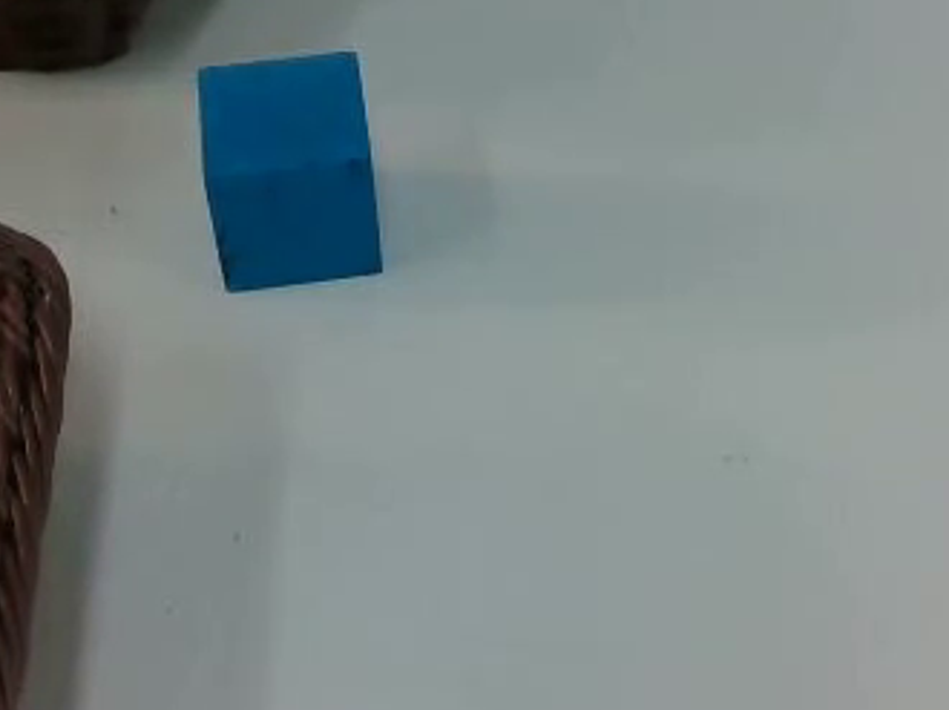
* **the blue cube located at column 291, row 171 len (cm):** 6.8
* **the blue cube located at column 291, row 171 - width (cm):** 4.8
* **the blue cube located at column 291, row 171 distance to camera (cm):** 50.0
